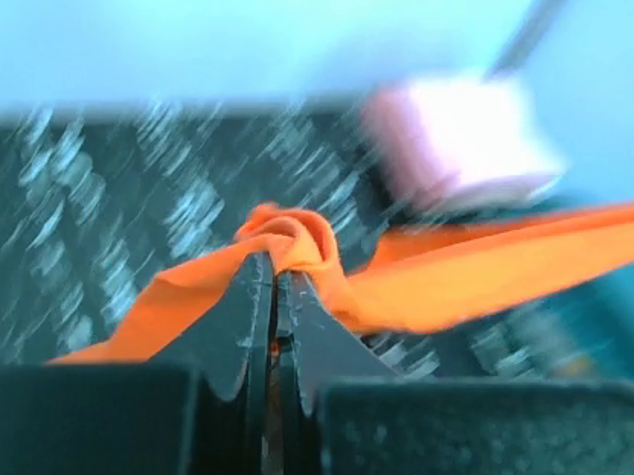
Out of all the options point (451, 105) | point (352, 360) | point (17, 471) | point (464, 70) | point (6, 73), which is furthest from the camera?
point (464, 70)

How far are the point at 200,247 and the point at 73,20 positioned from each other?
0.315 m

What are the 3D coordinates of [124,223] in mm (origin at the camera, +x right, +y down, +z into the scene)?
(-240, -18, 726)

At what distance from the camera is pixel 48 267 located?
653 millimetres

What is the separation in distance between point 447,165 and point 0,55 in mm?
593

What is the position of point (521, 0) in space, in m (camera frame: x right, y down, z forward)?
(0.339, -0.393, 0.971)

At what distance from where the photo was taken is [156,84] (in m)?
0.815

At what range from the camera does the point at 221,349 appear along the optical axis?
86mm

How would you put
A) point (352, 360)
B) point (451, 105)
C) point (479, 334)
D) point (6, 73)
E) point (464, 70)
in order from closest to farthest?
point (352, 360) < point (6, 73) < point (479, 334) < point (451, 105) < point (464, 70)

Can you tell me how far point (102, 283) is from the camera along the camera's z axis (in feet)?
2.181

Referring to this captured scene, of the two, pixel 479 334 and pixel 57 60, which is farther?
pixel 479 334

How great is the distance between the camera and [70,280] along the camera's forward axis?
2.144 ft

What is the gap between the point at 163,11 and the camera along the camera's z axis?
0.722m

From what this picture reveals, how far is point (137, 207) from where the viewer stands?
2.459 ft

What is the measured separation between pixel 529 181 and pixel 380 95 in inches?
10.27

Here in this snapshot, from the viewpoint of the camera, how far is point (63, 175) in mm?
741

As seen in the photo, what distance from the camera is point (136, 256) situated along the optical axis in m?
0.702

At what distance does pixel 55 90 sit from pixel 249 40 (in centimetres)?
27.1

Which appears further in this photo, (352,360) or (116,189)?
(116,189)

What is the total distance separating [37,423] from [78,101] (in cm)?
83.3

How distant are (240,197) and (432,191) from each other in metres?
0.265

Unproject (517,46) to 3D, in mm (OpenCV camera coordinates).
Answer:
(344, -330, 1016)
